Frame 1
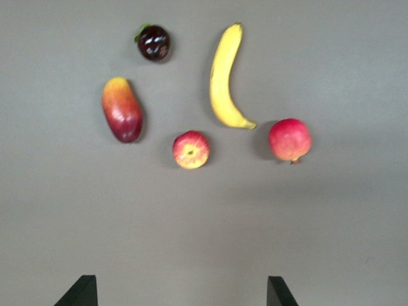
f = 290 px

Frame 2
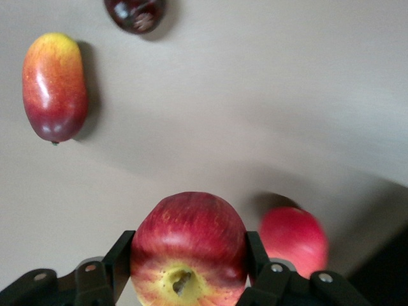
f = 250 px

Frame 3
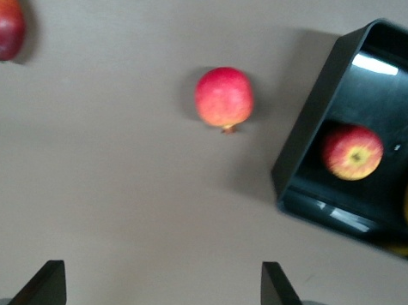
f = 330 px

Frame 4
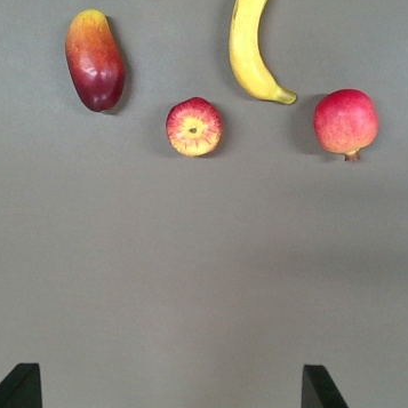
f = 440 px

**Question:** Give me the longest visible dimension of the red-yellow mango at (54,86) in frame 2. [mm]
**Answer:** In the real world, the longest dimension of the red-yellow mango at (54,86) in frame 2 is about 115 millimetres.

